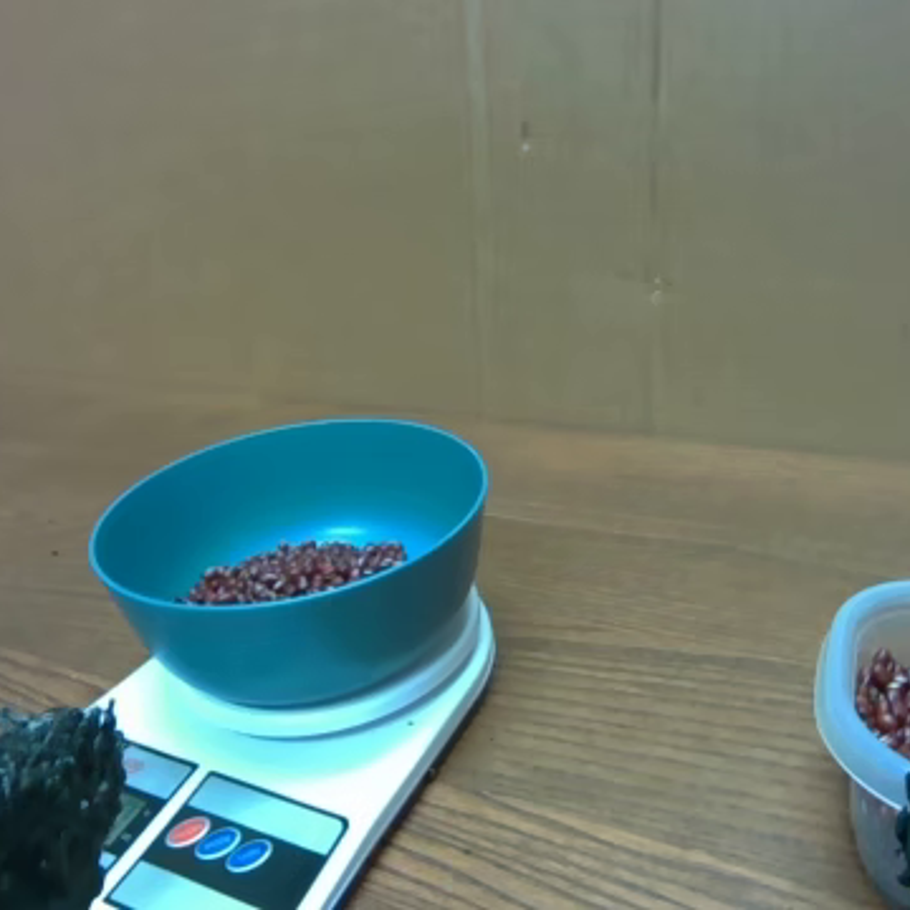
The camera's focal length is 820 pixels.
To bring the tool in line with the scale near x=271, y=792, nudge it left.
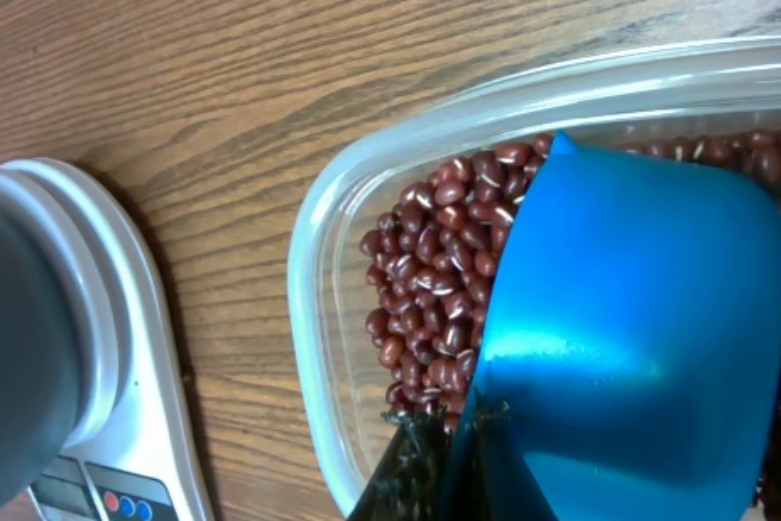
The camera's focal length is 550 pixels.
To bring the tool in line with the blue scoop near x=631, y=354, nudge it right.
